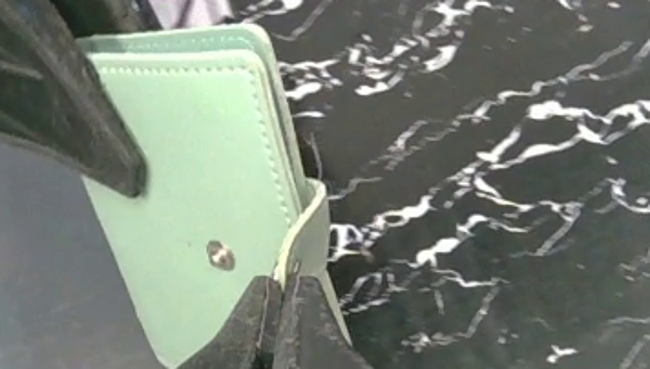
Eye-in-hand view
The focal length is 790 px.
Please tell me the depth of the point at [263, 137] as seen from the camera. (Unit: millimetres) approximately 174 millimetres
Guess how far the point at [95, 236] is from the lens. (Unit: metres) approximately 0.662 metres
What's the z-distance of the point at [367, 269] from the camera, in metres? approximately 0.544 metres
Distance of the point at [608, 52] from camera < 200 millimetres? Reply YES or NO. NO
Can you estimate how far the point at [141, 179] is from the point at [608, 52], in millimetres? approximately 408 millimetres
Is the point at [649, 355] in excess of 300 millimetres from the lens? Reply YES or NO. YES
